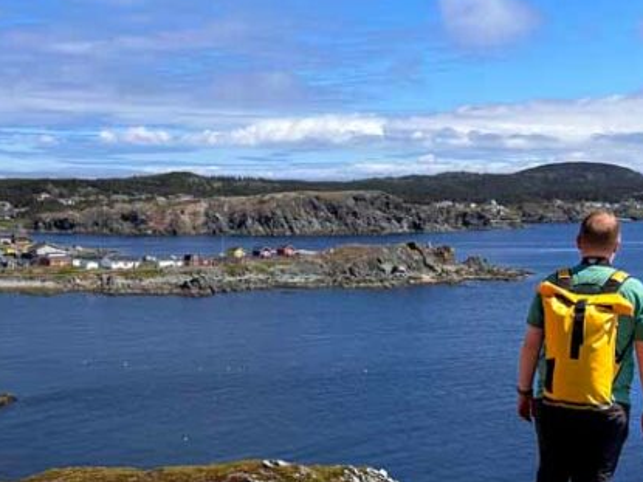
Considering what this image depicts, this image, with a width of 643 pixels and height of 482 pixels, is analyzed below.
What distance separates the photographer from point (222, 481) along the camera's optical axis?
33199 millimetres

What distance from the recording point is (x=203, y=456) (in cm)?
5426

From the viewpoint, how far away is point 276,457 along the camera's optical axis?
53.8 m

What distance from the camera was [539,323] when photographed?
909 centimetres

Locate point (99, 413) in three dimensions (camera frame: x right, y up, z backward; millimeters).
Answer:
(-15910, -12363, -64755)

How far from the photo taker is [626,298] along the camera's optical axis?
8.87m

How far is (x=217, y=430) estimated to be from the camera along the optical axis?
6039 centimetres

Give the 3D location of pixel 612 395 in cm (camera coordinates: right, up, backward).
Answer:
(277, -150, -915)

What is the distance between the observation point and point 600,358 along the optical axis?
8904 mm

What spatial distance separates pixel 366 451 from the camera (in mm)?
54877

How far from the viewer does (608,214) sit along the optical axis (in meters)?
8.98
